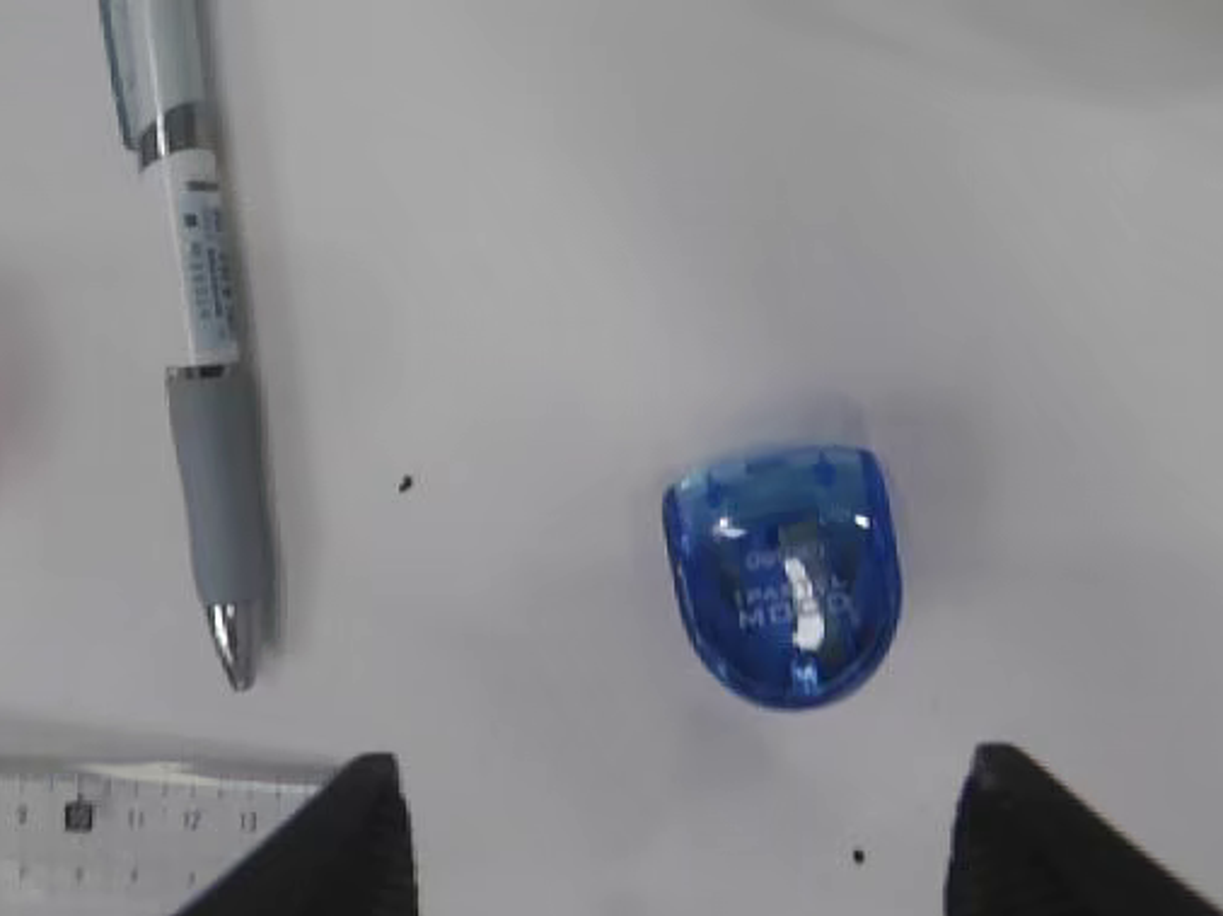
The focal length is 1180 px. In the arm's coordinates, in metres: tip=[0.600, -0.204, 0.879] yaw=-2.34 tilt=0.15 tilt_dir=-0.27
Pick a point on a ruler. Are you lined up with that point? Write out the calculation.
Ruler: at (105, 810)
Where the gripper would land: (698, 568)
Gap right in the picture: about -0.108 m
Gap up in the picture: about -0.053 m
Picture right, in the arm's axes = (cos(yaw), sin(yaw)) = (cos(-2.34), sin(-2.34)) = (-0.696, -0.718)
Picture up, in the arm's axes = (-sin(yaw), cos(yaw)) = (0.718, -0.696)
Move = gap right * picture right + gap up * picture up = -0.108 * (-0.696, -0.718) + (-0.053) * (0.718, -0.696) = (0.037, 0.114) m
Target = tip + move = (0.600, -0.204) + (0.037, 0.114) = (0.637, -0.090) m
Distance to move = sqrt(0.037^2 + 0.114^2) = 0.120 m
Lined up (within 0.02 m)? 0.120 >= 0.02, so no
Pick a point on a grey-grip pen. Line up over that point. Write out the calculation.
Grey-grip pen: at (206, 363)
Where the gripper would land: (698, 568)
Gap right in the picture: about -0.081 m
Gap up in the picture: about 0.029 m
Picture right, in the arm's axes = (cos(yaw), sin(yaw)) = (cos(-2.34), sin(-2.34)) = (-0.696, -0.718)
Picture up, in the arm's axes = (-sin(yaw), cos(yaw)) = (0.718, -0.696)
Move = gap right * picture right + gap up * picture up = -0.081 * (-0.696, -0.718) + 0.029 * (0.718, -0.696) = (0.077, 0.038) m
Target = tip + move = (0.600, -0.204) + (0.077, 0.038) = (0.677, -0.166) m
Distance to move = sqrt(0.077^2 + 0.038^2) = 0.086 m
Lined up before the move (within 0.02 m)? 0.086 >= 0.02, so no
